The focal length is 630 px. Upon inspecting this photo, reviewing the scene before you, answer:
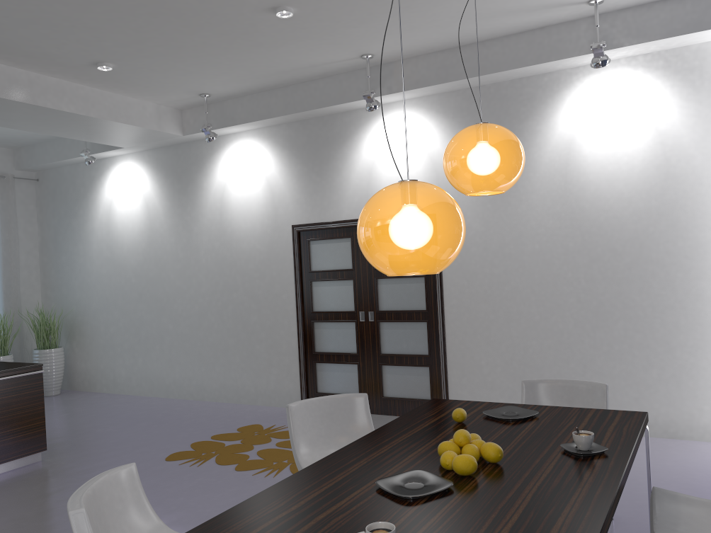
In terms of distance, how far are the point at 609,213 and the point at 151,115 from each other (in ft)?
16.0

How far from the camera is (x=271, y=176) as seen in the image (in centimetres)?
714

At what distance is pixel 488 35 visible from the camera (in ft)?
17.8

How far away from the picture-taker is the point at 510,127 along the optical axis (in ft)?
19.0

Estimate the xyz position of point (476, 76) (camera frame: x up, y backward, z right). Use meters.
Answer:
(1.70, -5.62, 1.09)

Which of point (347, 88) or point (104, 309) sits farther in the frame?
point (104, 309)

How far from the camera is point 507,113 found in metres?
5.79

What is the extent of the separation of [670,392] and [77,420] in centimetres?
606

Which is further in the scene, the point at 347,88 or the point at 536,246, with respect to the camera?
the point at 347,88

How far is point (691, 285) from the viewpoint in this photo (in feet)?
16.7

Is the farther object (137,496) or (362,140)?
(362,140)

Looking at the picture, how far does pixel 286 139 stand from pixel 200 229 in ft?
5.35

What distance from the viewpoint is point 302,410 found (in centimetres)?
360

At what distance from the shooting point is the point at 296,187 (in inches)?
275

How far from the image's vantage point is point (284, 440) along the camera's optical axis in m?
5.76

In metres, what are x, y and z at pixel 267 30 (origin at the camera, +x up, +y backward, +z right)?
(1.90, -5.06, -0.71)

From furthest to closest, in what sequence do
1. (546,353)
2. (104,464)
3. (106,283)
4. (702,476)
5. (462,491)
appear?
(106,283), (546,353), (104,464), (702,476), (462,491)

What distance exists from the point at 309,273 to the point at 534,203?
2.56 meters

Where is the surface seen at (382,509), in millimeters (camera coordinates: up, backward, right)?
(-778, -2009, 87)

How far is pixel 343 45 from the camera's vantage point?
5.50 meters

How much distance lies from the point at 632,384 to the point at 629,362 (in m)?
0.19

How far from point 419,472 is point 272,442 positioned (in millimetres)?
3677

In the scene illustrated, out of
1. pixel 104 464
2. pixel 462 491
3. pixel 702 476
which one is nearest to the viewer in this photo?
pixel 462 491
